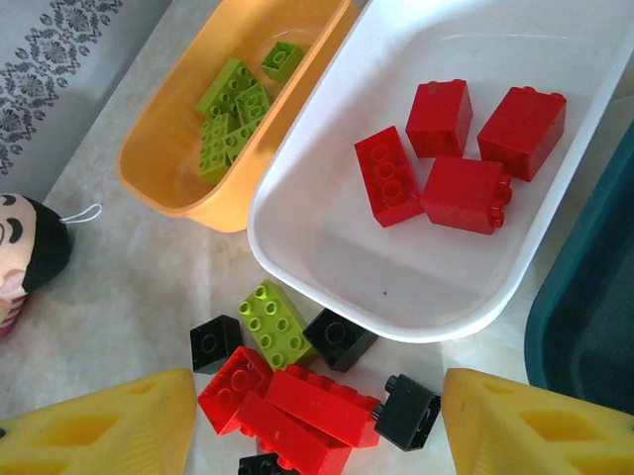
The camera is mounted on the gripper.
Operator: When the gripper slides sideways to push the studded green lego at [234, 79], which side of the gripper leads, left or right, from the camera's view?
Options: left | right
Robot: left
Operator: If the image were cropped to keep only x >= width / 2, would the part of the white tray at [417, 281] be cut out?
Options: yes | no
Robot: no
Operator: If you pull the orange-yellow tray at [159, 152] toward the centre of the photo, on which side of it are you, left or right?
Options: right | left
Robot: right
